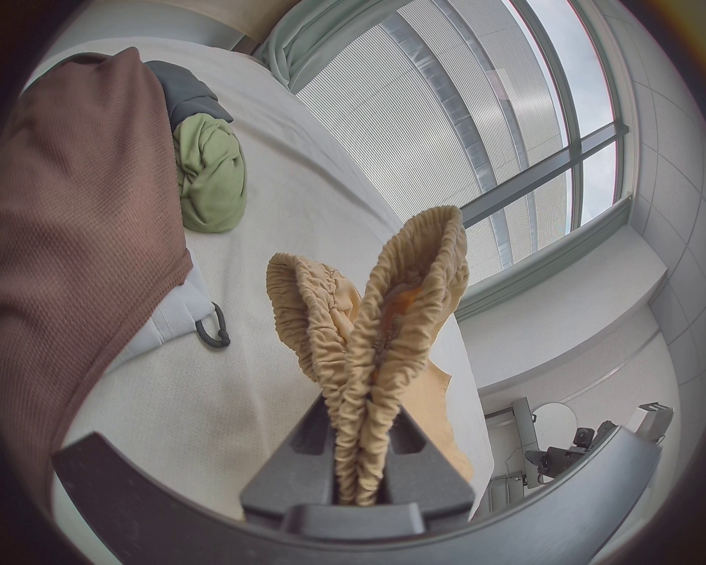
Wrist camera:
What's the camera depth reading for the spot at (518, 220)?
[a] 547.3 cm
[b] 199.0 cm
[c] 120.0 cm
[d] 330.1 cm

[c]

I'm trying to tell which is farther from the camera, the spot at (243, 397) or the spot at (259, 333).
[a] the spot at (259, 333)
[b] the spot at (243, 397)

[a]

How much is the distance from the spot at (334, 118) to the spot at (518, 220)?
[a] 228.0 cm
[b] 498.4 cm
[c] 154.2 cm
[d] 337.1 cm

[c]

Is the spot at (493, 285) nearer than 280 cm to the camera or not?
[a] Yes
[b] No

[a]

